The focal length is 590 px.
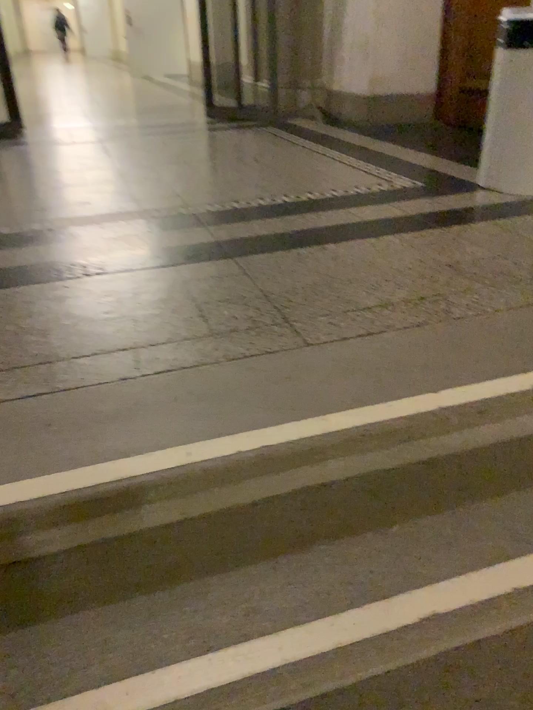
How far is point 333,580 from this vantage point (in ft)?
3.28

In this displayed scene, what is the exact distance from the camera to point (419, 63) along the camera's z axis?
4.44 meters

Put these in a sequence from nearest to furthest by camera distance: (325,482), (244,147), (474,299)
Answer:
(325,482) → (474,299) → (244,147)

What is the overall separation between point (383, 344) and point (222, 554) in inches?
25.0

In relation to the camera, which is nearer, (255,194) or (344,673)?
(344,673)

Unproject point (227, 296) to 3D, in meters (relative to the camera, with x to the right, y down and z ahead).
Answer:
(-0.11, -0.15, 1.70)

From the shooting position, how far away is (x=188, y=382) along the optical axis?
1.29 m

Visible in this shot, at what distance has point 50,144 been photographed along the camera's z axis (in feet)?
14.0

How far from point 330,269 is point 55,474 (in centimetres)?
114

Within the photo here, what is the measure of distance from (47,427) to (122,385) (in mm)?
189

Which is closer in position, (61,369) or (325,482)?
(325,482)

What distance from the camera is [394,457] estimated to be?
124 cm

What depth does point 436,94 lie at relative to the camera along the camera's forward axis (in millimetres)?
4500

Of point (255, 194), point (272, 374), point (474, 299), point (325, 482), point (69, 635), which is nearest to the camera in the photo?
point (69, 635)

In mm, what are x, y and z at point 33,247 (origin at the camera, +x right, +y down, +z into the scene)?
(-866, -375, 2195)

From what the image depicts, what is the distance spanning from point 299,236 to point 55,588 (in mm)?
1533

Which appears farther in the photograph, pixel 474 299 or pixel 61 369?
pixel 474 299

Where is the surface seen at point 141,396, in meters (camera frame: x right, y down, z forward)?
(-0.26, 0.10, 1.24)

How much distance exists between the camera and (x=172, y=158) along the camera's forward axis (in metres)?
3.64

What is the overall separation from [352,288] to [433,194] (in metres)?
1.20

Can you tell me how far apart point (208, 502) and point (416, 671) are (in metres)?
0.47

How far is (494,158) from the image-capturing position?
2.58 m

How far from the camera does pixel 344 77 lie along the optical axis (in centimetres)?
464
